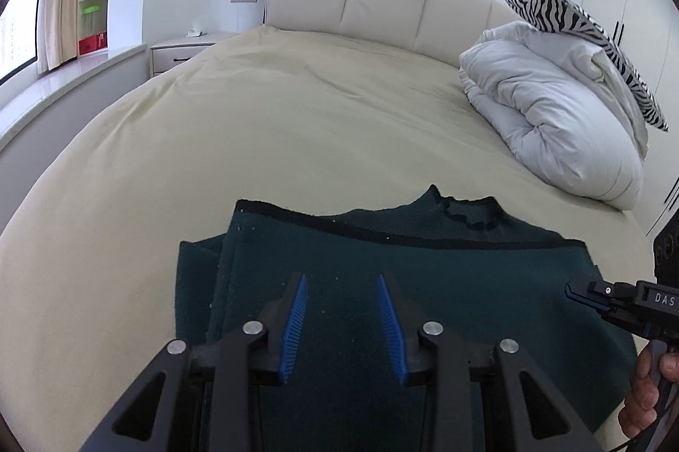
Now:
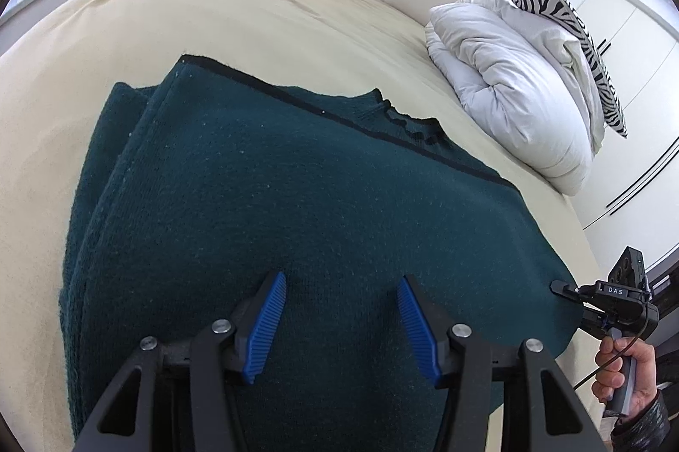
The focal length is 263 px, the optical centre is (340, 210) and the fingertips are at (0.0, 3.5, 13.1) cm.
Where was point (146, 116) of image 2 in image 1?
[220, 283]
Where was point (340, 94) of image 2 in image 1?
[400, 203]
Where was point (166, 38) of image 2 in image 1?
[218, 165]
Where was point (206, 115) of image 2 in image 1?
[280, 271]
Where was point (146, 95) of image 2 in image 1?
[213, 251]
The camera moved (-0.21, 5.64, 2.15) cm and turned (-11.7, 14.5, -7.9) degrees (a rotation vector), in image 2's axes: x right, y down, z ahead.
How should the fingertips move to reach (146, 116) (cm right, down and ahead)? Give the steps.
Match in image 1: (220, 283)
Lens distortion: too large to triangulate
Depth by eye ~ 11.2 cm
Right of the camera ~ -11.0 cm
Down from the camera ~ -5.3 cm
From the fingertips = (right, down, depth) - fingertips = (-11.0, -5.3, 11.2) - (0.0, 3.5, 13.1) = (-11.0, -8.8, -1.9) cm
Between the fingers? no
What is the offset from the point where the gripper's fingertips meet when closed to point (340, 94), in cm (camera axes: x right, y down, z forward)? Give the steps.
Match in image 1: (400, 203)
Lens distortion: too large to triangulate
Depth by eye ~ 25.1 cm
Right of the camera ~ 0.1 cm
Down from the camera ~ -11.9 cm
From the fingertips = (right, down, depth) - fingertips = (0.1, -11.9, 25.1) - (0.0, 3.5, 13.1) = (0.1, -15.4, 12.0) cm
Between the fingers? no
